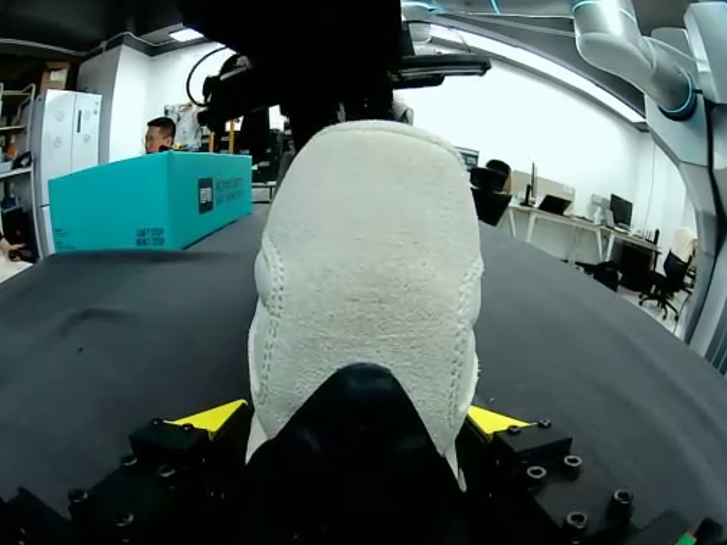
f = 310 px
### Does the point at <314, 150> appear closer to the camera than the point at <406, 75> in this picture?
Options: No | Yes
Yes

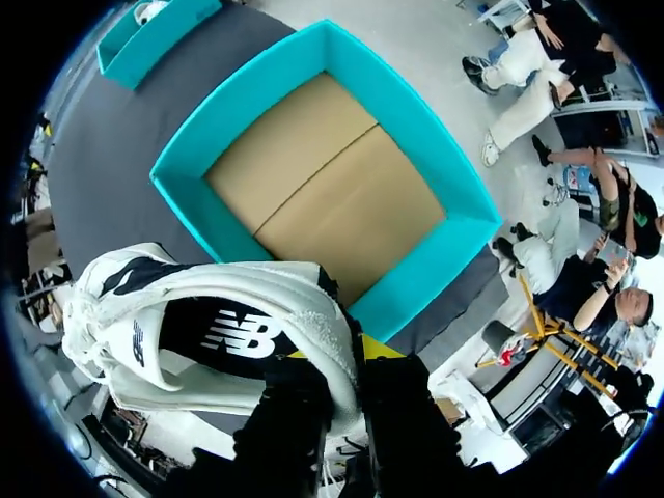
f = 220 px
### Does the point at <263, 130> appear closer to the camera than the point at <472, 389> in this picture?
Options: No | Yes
Yes

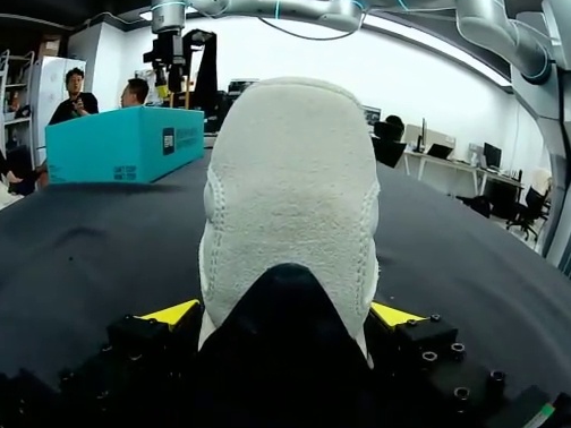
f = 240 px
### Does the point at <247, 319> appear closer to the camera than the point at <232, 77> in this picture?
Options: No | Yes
Yes

